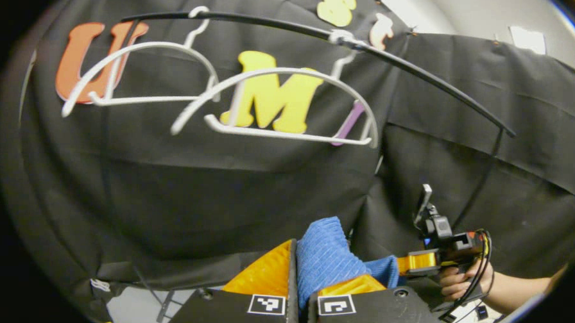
estimated depth of the surface at (342, 259) (millimetres): 99
the surface at (324, 296) camera range (millimetres): 72
the surface at (206, 136) distance from viewpoint (millimetres): 616
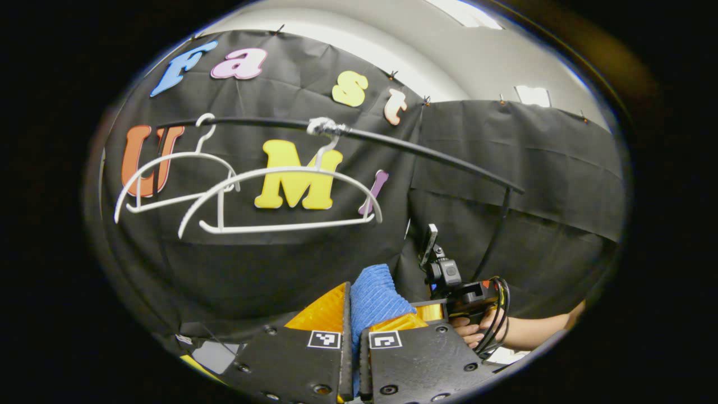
estimated depth of the surface at (360, 265) (millimetres): 961
the surface at (475, 215) camera range (millimetres): 747
the surface at (312, 253) distance from viewpoint (millimetres): 793
